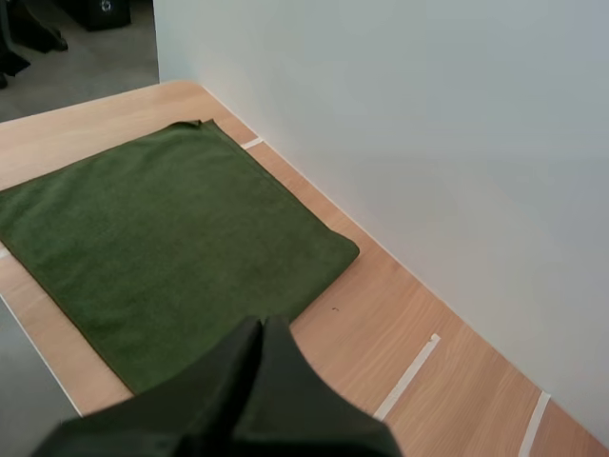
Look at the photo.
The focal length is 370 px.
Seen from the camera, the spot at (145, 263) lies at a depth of 470mm.
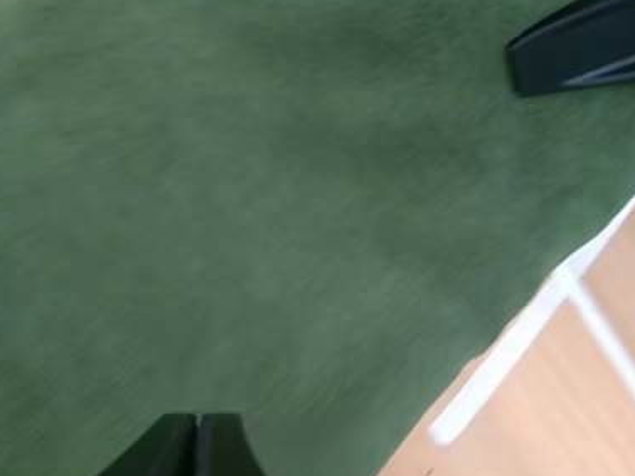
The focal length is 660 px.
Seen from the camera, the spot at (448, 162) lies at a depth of 252mm.
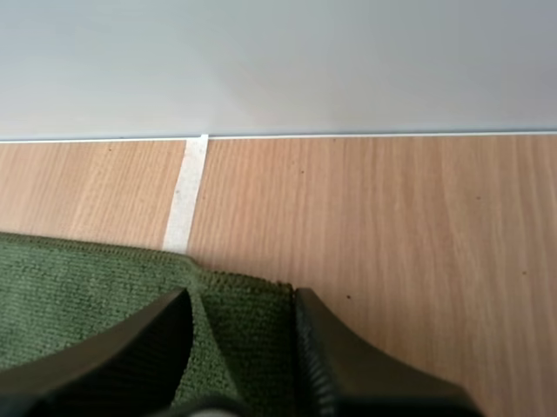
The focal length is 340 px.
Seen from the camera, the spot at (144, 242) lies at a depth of 151mm.
